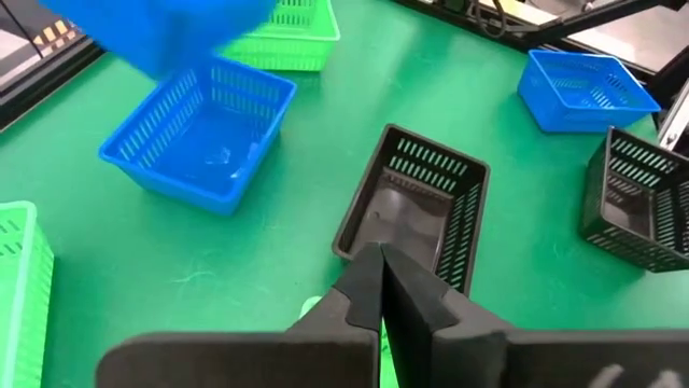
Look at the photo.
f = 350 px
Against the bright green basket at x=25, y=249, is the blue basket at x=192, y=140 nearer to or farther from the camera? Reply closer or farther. farther
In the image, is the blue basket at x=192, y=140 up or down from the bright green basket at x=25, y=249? up
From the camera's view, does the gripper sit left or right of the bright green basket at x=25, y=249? right
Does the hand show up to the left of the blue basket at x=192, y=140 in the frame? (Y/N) N
